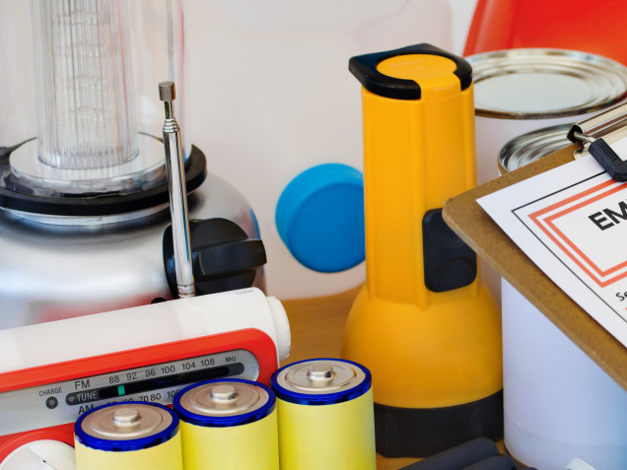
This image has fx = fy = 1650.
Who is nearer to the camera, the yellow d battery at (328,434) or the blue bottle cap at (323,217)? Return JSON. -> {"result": "yellow d battery"}
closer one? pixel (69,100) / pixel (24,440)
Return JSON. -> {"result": "pixel (24,440)"}
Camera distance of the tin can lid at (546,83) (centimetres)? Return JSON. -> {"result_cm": 71.3}
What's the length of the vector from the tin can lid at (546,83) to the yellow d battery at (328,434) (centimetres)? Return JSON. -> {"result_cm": 21.0}
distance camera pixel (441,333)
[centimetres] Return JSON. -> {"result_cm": 63.8}
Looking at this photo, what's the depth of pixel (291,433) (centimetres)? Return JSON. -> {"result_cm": 57.3}
